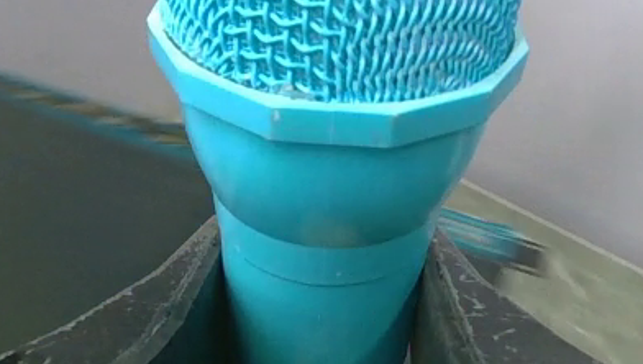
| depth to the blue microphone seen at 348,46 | 7.8 centimetres |
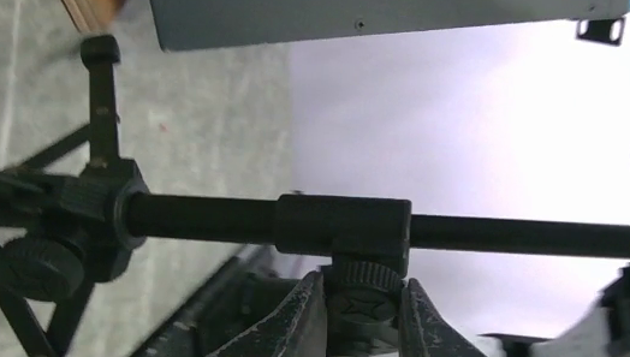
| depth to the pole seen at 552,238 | 13.9 centimetres |
